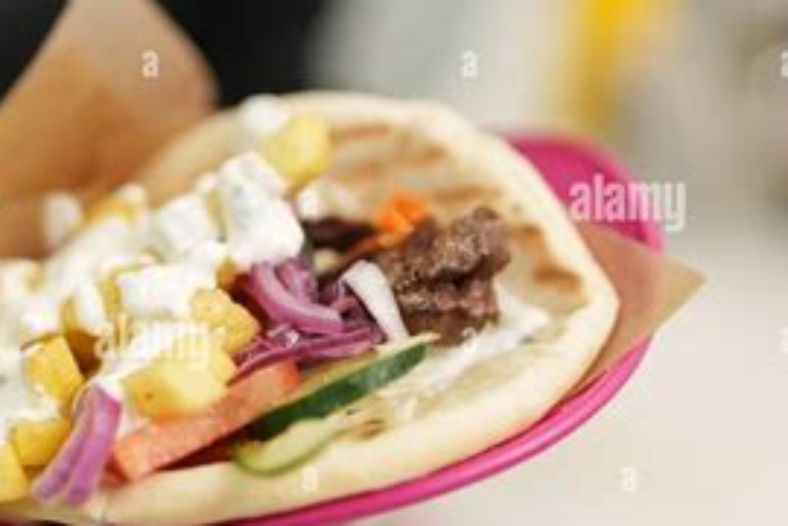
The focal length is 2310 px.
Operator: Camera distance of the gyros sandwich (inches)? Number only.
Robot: 23.6
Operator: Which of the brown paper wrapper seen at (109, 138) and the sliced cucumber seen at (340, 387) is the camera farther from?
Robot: brown paper wrapper
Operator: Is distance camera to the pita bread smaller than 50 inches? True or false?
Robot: true
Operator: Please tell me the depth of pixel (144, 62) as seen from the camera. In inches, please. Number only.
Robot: 27.5
